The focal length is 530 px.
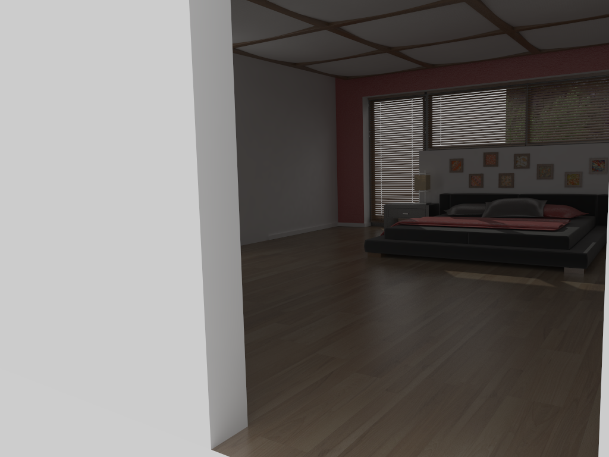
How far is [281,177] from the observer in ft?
25.0

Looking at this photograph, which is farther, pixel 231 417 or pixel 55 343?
pixel 55 343

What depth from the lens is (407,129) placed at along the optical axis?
8.28 m

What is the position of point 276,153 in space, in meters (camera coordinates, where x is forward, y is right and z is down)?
(7.49, -0.39, -1.07)

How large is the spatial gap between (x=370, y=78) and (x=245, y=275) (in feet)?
15.3

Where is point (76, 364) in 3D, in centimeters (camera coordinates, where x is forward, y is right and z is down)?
(232, -100, 60)

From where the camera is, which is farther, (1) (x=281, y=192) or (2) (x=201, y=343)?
(1) (x=281, y=192)

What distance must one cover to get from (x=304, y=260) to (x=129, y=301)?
12.2ft

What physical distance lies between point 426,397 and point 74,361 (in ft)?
5.06

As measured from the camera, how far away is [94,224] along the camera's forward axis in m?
2.13

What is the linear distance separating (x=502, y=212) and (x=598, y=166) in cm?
137

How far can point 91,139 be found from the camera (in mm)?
2078

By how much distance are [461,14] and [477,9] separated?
0.18 meters

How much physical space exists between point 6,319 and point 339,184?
21.9ft

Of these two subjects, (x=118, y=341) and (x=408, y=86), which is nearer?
(x=118, y=341)

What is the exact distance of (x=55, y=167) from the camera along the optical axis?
88.3 inches

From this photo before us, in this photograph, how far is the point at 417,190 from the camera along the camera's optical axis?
27.2ft

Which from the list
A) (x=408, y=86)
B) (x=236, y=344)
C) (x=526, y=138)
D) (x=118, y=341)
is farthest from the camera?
(x=408, y=86)

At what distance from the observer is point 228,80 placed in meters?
1.87

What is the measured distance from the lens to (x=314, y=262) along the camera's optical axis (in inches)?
218

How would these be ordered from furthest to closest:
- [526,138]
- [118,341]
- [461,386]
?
[526,138] > [461,386] > [118,341]

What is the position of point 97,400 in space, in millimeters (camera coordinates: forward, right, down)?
(2252, -882, 733)

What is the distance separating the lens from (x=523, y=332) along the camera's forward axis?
3.08 m
